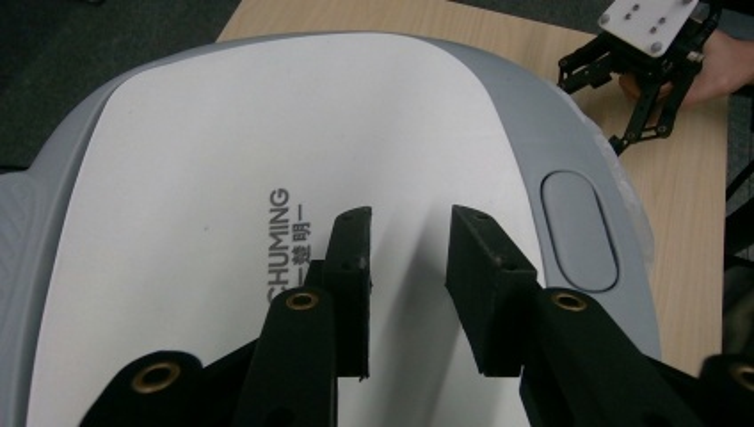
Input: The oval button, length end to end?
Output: 4 cm
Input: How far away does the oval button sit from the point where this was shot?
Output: 13 cm
